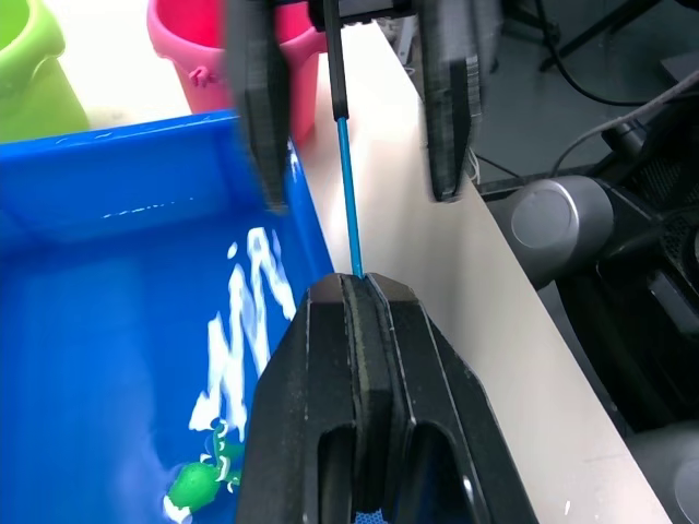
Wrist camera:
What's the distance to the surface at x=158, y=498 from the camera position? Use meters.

0.197

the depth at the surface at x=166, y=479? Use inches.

7.9

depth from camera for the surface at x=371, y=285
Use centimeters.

8.1

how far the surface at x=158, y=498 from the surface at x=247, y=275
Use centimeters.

12.0

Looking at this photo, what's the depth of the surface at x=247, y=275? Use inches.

10.0

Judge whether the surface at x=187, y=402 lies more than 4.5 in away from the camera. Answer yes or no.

Yes

